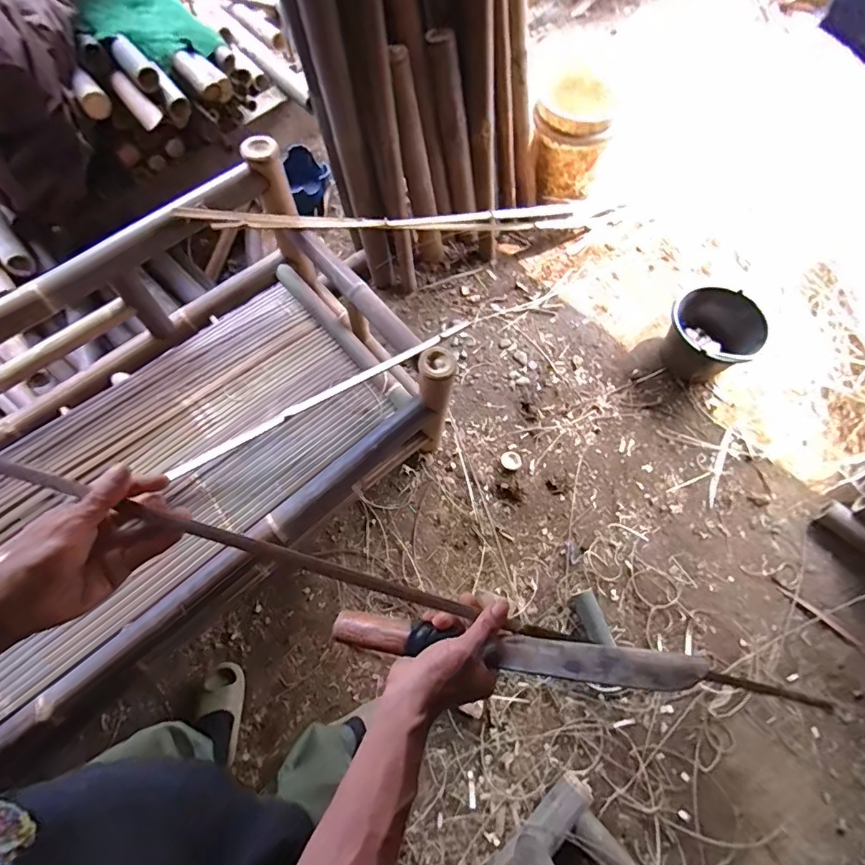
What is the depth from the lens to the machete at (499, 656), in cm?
44.1
